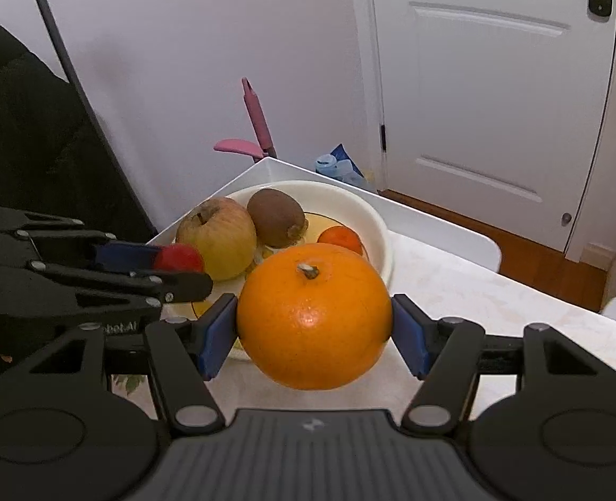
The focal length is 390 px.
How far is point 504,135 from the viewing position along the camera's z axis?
3.612 ft

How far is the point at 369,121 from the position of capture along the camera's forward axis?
141.5 centimetres

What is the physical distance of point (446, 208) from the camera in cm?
146.4

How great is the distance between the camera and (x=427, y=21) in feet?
3.313

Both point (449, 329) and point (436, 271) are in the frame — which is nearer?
point (449, 329)

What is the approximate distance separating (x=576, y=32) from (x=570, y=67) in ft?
0.345

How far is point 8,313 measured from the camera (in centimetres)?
11.0

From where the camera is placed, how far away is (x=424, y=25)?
1029 millimetres

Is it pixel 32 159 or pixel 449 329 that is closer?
pixel 449 329

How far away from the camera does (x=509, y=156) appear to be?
1.135 metres

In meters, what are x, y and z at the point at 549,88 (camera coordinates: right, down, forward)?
(0.683, -0.436, 0.894)

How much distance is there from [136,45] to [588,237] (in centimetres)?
141.9

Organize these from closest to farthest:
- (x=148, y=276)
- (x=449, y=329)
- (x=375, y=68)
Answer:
1. (x=449, y=329)
2. (x=148, y=276)
3. (x=375, y=68)

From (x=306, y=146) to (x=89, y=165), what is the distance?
75.5 cm

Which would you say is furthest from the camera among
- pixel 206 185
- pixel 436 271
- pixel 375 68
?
pixel 375 68

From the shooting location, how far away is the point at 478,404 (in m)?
0.248

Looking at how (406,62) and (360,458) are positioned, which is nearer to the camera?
(360,458)

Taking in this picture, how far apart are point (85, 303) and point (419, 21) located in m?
1.215

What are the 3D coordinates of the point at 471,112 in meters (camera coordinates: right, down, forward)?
(0.520, -0.427, 1.130)

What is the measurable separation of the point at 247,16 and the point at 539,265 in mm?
1207

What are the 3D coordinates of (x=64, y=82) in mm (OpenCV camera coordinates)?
(-424, -278, 546)

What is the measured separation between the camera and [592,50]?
73.4 cm

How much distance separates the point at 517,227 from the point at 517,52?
637 mm
